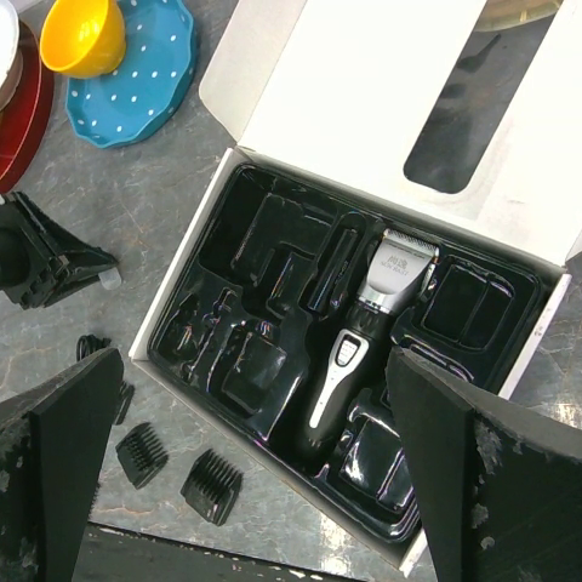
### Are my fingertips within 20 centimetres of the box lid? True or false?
false

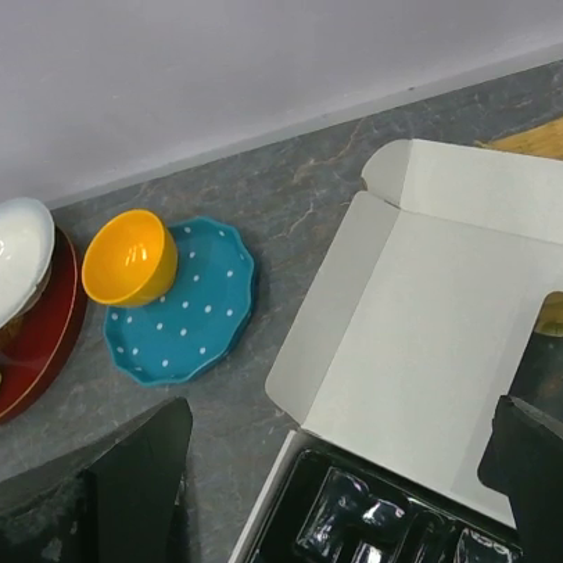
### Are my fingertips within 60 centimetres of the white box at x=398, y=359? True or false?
true

